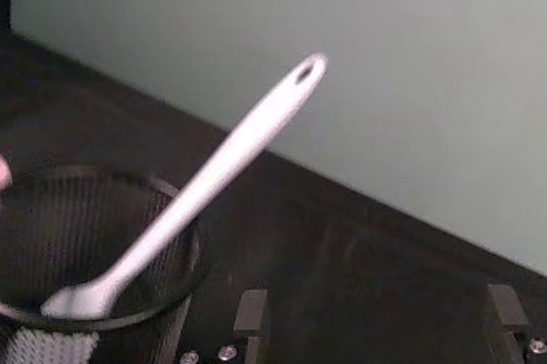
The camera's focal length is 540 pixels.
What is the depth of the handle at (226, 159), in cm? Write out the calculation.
Actual size ~ 13.4 cm
Opposite edges: (101, 285), (326, 60)
Size in the image = sqrt((326 - 101)**2 + (285 - 60)**2) = 318 px
Depth = focal length * actual size / size in the image = 540 * 13.4 / 318 = 22.8 cm
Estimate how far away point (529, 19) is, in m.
0.666
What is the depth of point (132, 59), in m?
0.859
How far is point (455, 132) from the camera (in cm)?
74.5
